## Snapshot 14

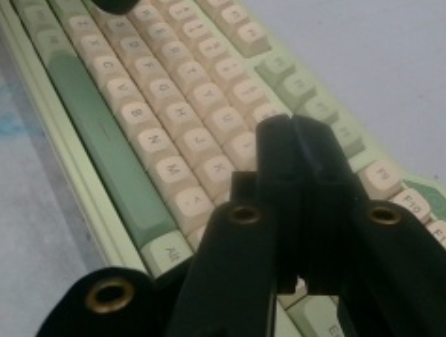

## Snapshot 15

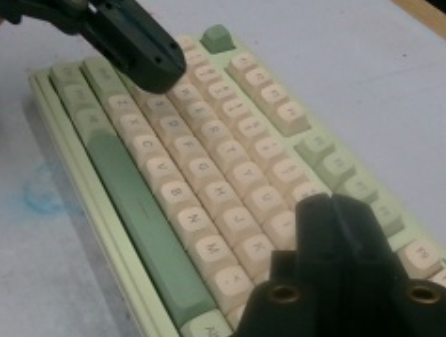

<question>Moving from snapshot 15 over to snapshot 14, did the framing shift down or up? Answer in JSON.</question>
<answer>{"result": "down"}</answer>
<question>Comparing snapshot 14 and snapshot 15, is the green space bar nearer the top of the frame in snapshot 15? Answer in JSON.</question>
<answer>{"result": "no"}</answer>
